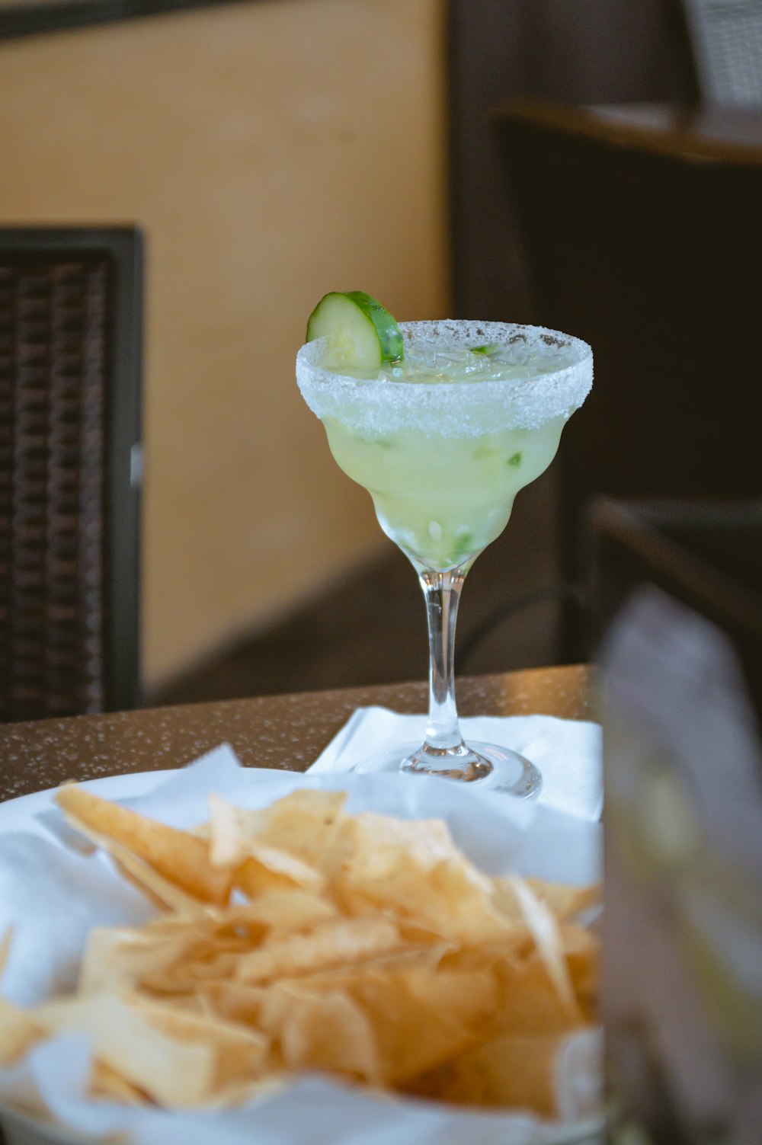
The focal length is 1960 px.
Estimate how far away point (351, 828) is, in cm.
57.5
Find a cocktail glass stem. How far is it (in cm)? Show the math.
Pixel: (441, 685)
Edges: (439, 573), (448, 776)
Size in the image = sqrt((448 - 439)^2 + (776 - 573)^2) = 203 px
Physical size: about 7.8 cm
Depth = focal length * physical size / size in the image = 1960 * 7.8 / 203 = 75.3 cm
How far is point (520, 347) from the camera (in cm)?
78.7
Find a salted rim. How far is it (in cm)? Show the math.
Pixel: (455, 394)
Edges: (302, 394), (590, 378)
Size in the image = sqrt((590 - 302)^2 + (394 - 378)^2) = 288 px
Physical size: about 10.8 cm
Depth = focal length * physical size / size in the image = 1960 * 10.8 / 288 = 73.5 cm
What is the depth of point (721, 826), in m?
0.393
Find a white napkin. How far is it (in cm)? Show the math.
Pixel: (517, 733)
Edges: (338, 733), (602, 765)
Size in the image = sqrt((602 - 338)^2 + (765 - 733)^2) = 266 px
Physical size: about 10.2 cm
Depth = focal length * physical size / size in the image = 1960 * 10.2 / 266 = 75.2 cm
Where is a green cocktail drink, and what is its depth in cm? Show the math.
Pixel: (448, 465)
Edges: (448, 321), (452, 778)
Size in the image = sqrt((452 - 448)^2 + (778 - 321)^2) = 457 px
Physical size: about 17.7 cm
Depth = focal length * physical size / size in the image = 1960 * 17.7 / 457 = 75.9 cm
